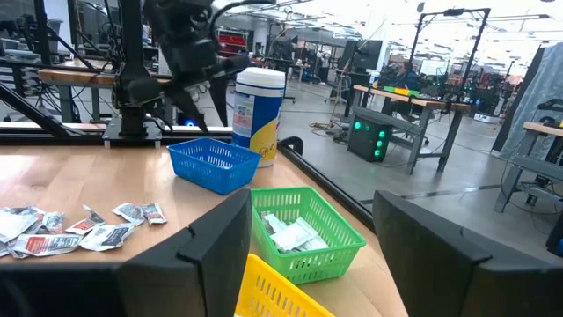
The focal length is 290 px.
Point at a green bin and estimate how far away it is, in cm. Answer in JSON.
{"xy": [313, 265], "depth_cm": 33.9}
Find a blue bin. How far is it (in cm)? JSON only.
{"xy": [214, 171], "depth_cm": 51.2}
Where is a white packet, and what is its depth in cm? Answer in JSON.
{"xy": [106, 237], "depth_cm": 36.8}
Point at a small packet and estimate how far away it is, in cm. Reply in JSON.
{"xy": [81, 228], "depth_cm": 38.2}
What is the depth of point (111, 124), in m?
0.716
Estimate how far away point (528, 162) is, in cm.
214.2
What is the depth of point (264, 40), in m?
4.095
